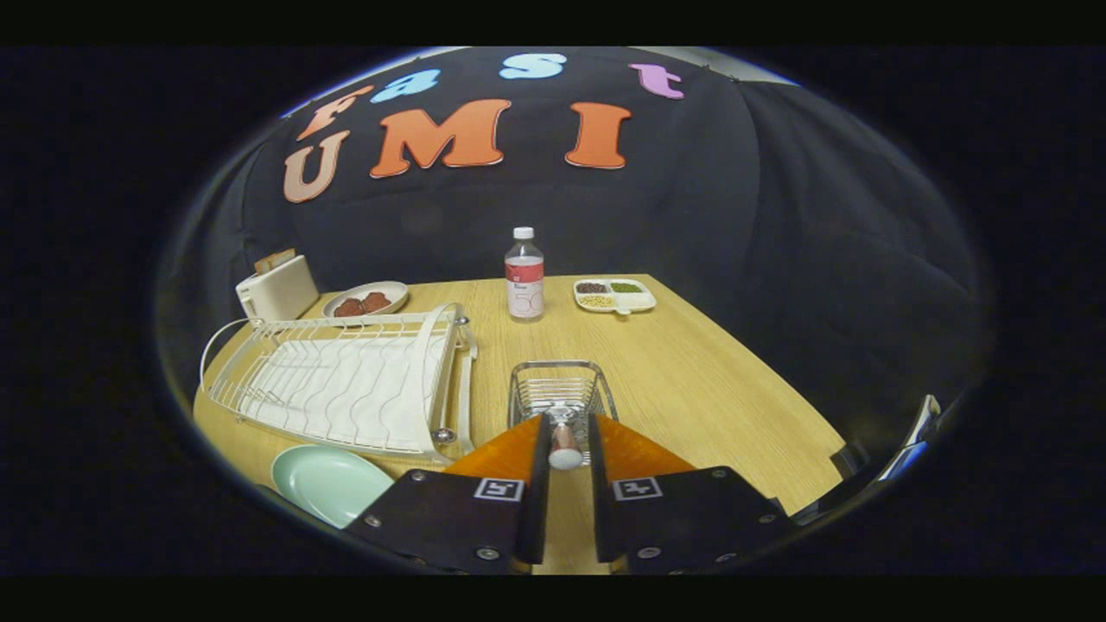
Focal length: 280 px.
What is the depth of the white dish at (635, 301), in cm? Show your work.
Real size ≈ 15.8 cm
Edge pixels: (574, 296), (653, 296)
Apparent size = 653 - 574 = 79 px
Distance from the camera = focal length · real size / apparent size = 280 · 15.8 / 79 = 56.0 cm
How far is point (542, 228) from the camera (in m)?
0.674
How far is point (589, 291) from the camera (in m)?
0.566
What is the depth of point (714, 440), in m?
0.242
